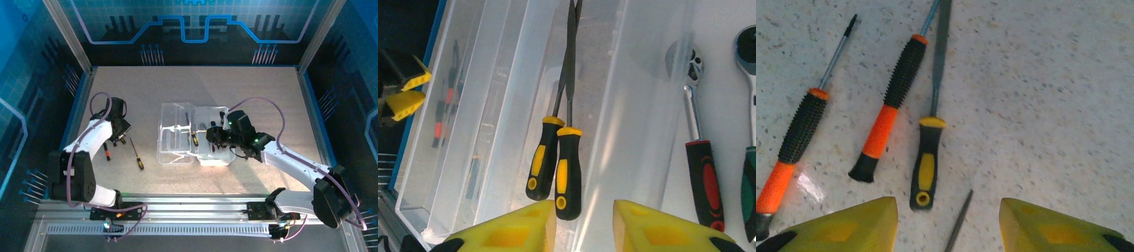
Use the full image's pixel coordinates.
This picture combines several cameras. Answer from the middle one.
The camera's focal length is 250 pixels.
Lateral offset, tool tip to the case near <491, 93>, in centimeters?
7.2 cm left

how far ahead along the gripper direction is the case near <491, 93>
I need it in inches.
4.6 in

